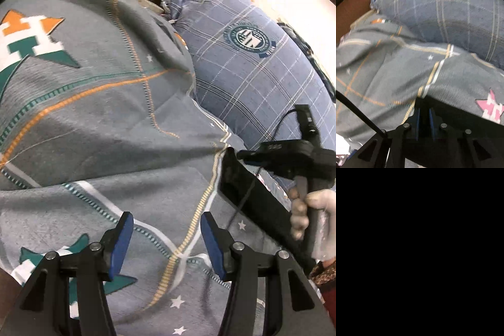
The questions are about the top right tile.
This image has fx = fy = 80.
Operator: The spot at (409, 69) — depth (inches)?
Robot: approximately 7.4 inches
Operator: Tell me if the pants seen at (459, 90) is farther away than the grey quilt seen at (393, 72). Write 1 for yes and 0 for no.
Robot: 0
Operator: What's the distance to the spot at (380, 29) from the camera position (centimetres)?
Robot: approximately 19.6 centimetres
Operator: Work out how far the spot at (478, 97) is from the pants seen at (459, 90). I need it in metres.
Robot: approximately 0.045 metres
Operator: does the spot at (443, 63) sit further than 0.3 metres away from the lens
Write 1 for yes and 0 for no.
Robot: 0
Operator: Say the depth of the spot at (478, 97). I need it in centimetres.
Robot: approximately 12.5 centimetres
